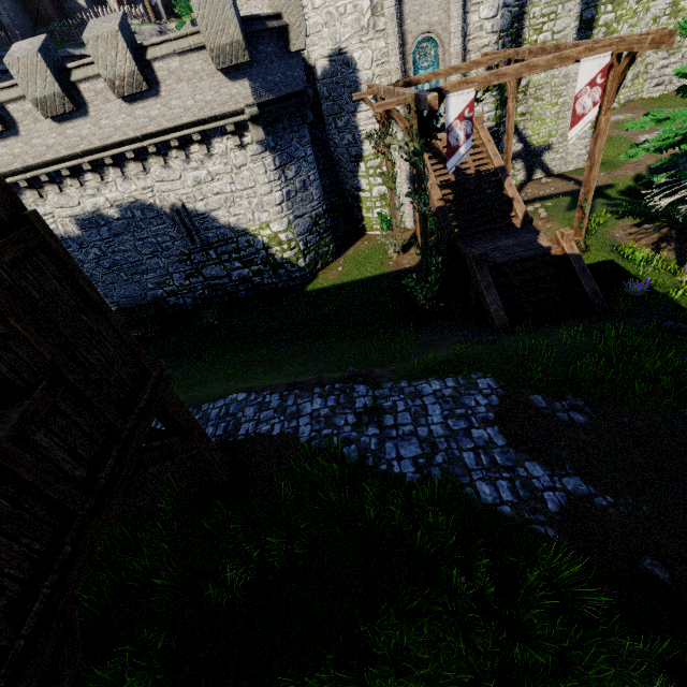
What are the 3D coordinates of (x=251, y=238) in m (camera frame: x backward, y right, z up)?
(-17.69, -4.73, 5.39)

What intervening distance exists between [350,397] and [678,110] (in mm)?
12791

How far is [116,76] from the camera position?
41.3 feet

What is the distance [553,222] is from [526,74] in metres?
7.82

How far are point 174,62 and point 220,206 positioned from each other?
5.41 m

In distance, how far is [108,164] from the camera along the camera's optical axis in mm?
14859

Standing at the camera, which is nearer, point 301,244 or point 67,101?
point 67,101

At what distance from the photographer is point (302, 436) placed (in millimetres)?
7184

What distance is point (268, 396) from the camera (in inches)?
344

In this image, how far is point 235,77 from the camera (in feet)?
43.8

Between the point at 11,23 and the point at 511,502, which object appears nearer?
the point at 511,502

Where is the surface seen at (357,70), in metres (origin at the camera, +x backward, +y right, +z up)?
(-17.09, 0.72, 13.59)

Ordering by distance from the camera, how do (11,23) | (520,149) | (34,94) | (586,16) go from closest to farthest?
(34,94), (520,149), (586,16), (11,23)

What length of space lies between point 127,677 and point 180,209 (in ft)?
55.3

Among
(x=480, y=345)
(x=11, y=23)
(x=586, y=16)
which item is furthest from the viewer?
(x=11, y=23)

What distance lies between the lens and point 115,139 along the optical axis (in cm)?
1417

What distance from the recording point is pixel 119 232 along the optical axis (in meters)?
16.9

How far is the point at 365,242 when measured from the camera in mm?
21750

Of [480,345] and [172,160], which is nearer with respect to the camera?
[480,345]

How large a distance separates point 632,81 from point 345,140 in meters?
26.0

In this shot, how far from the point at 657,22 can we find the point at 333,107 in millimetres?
27589

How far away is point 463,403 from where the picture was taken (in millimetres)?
7270

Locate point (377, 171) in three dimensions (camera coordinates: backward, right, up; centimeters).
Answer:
(-1994, 196, 1000)
